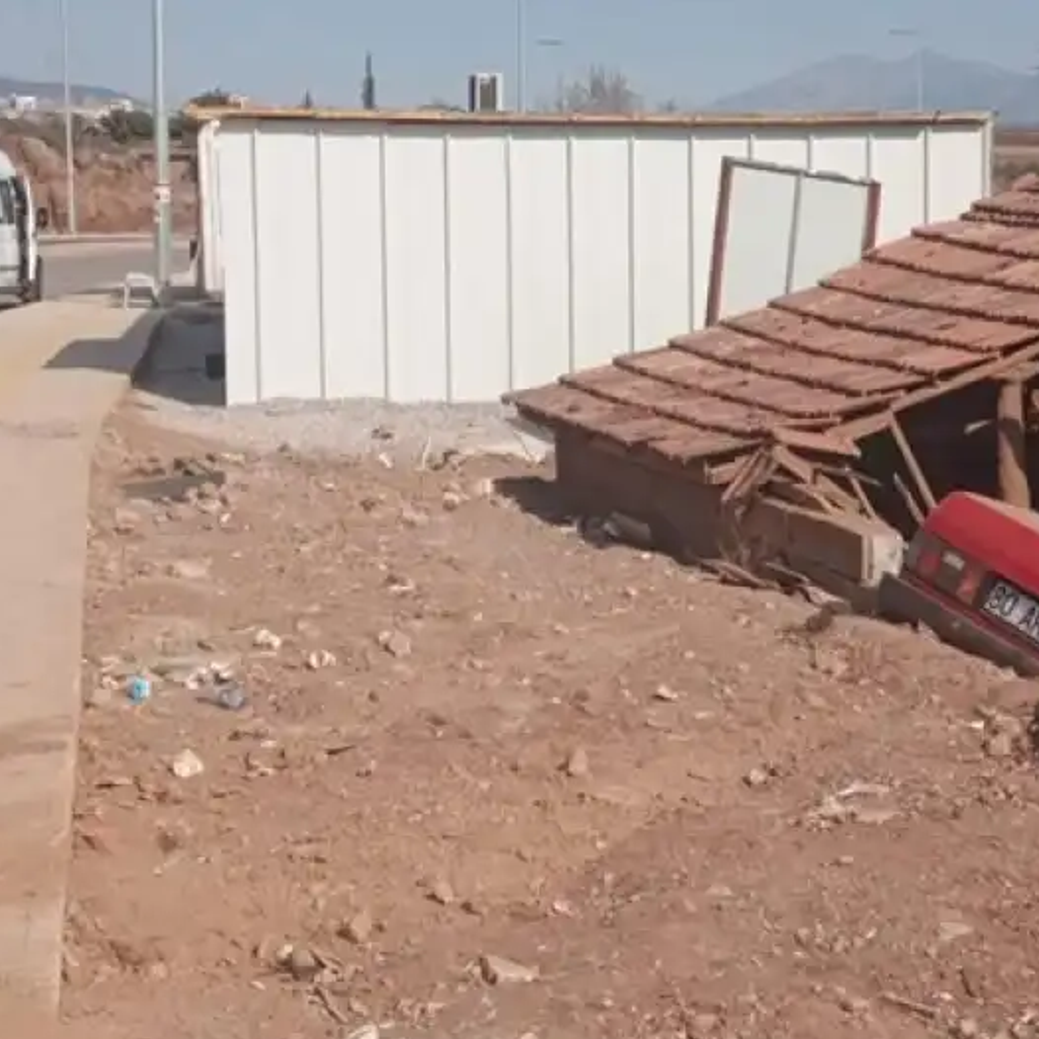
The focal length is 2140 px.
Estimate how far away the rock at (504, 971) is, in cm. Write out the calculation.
Endpoints: (478, 959), (537, 978)
Actual span ≈ 16.3 cm
Span in the image = √((537 − 478)² + (978 − 959)²) = 62 px
Distance from the camera = focal length × actual span ÷ span in the image = 2140 × 16.3 ÷ 62 = 562.6 cm
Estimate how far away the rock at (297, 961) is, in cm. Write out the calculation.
Endpoints: (274, 962), (326, 962)
Actual span ≈ 14.3 cm
Span in the image = 326 − 274 = 52 px
Distance from the camera = focal length × actual span ÷ span in the image = 2140 × 14.3 ÷ 52 = 588.5 cm
